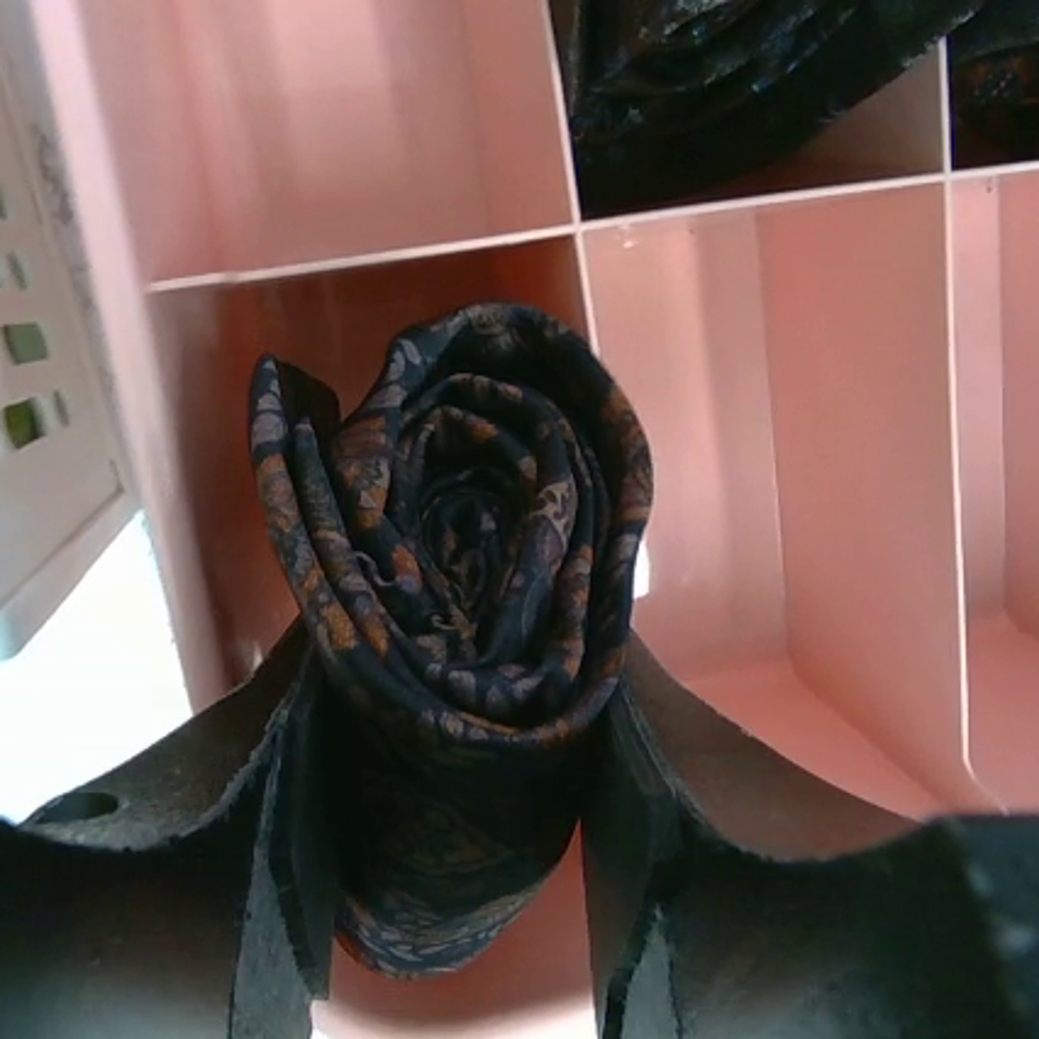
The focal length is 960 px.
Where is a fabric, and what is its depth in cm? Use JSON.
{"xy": [454, 525], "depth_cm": 13.1}
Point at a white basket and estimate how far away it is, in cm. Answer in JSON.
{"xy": [20, 525], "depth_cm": 13.3}
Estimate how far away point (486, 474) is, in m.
0.133
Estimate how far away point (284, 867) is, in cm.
8.1
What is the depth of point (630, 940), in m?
0.089
